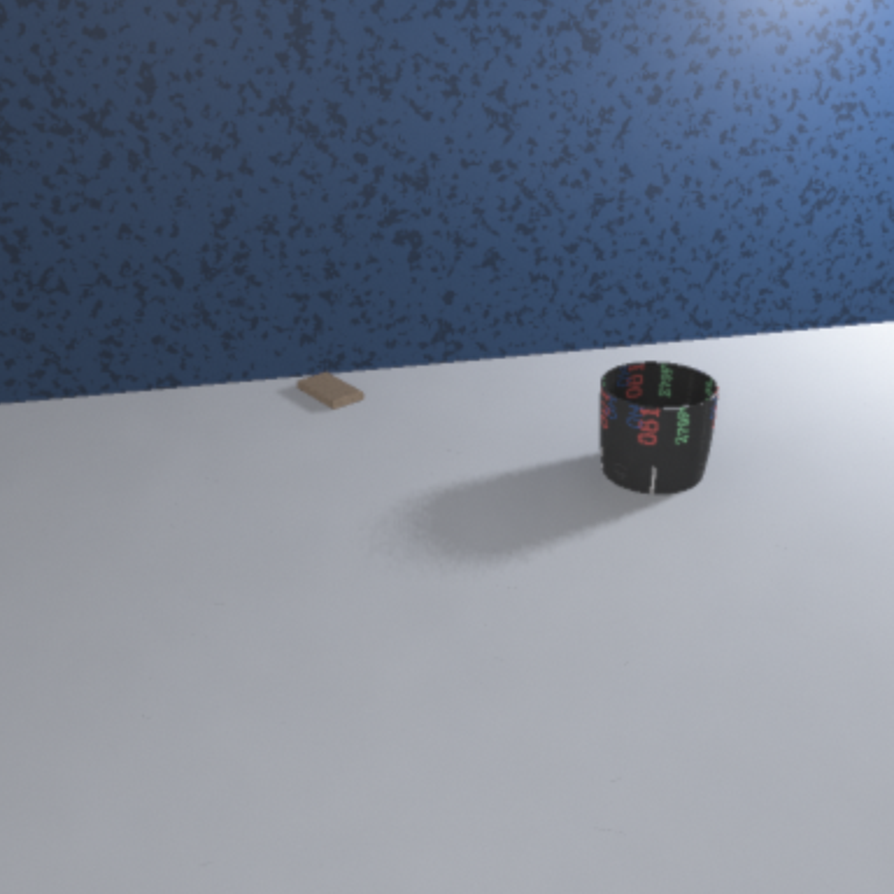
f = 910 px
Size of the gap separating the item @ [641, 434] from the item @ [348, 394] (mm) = 190
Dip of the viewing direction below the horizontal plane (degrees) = 28
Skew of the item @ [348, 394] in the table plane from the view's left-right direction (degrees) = 52
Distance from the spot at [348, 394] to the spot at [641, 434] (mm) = 237
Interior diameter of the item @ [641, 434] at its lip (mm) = 69
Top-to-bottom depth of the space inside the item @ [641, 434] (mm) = 56
